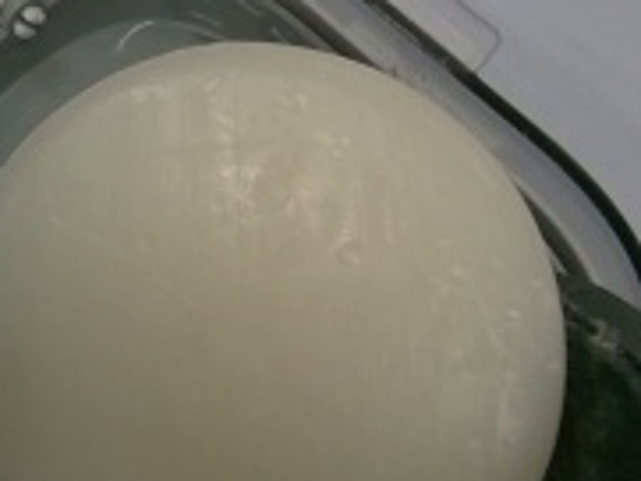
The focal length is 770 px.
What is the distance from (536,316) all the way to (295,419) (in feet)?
0.086

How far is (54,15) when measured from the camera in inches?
5.36

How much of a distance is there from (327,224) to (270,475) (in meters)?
0.025

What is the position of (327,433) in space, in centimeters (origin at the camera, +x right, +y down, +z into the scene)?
(0.0, 1.8, 7.4)

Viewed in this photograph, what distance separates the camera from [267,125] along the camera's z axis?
0.075 metres

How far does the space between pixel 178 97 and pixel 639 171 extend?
13.1 centimetres

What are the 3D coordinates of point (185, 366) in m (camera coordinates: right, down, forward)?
(-0.013, 0.012, 0.073)

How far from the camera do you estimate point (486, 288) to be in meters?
0.079

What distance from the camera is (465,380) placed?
7.7cm

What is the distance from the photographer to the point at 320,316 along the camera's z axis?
74 mm

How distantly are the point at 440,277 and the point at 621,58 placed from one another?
0.417 ft

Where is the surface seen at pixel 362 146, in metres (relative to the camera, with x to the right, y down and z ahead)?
(0.004, -0.009, 0.077)

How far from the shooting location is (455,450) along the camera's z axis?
77mm

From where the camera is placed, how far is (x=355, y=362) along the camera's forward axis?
74 mm

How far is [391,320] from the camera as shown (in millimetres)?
75

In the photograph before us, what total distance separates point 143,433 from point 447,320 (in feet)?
0.103

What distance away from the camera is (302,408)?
0.074 meters

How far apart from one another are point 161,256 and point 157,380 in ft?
0.040
